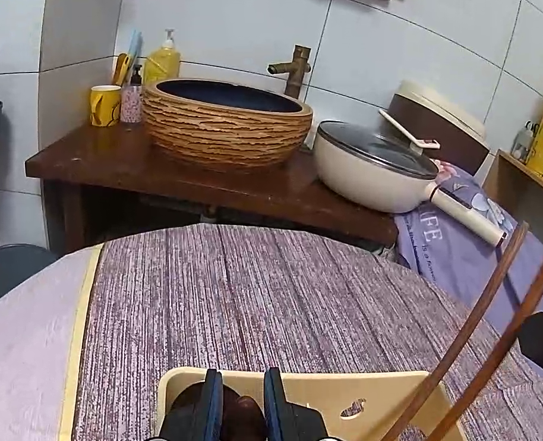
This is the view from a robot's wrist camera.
[request] how far is it the surface at <396, 188> to the surface at <220, 328>
A) 22 centimetres B) 48 centimetres C) 104 centimetres
[reply] B
[request] How much farther from the camera is the surface at <46, 242> than the surface at <220, 328>?
A) 26 centimetres B) 44 centimetres
[reply] B
[request] Relative to the camera, is the surface at <444, 108> farther off than the surface at <520, 357>?
A) No B) Yes
[reply] B
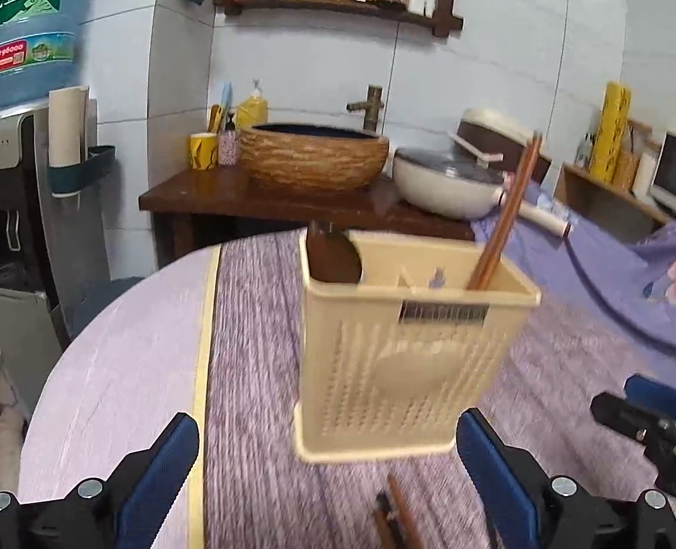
[request] how far is it the surface at <404, 153> to the surface at <477, 134>
A) 59 centimetres B) 27 centimetres
[reply] B
[request] How much farther from the camera is the surface at <488, 164> than the surface at <498, 359>?
A) 124 centimetres B) 62 centimetres
[reply] B
[request] Relative to the camera, is the surface at <357, 526> farther off than the surface at <485, 42>?
A) Yes B) No
[reply] B
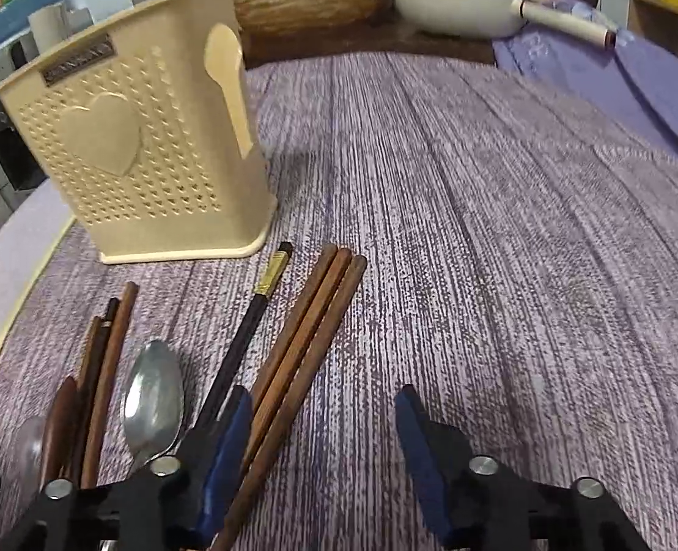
[request] how far is it the surface at <286, 32> to the surface at <112, 66>
A) 106 centimetres B) 68 centimetres C) 28 centimetres D) 43 centimetres
[reply] B
[request] How much farther from the camera is the surface at <286, 32> than the surface at <143, 373>?
A) 52 centimetres B) 89 centimetres
[reply] A
[request] Relative to the camera, is the surface at <112, 66> farther off than the surface at <588, 321>?
A) No B) Yes
[reply] A
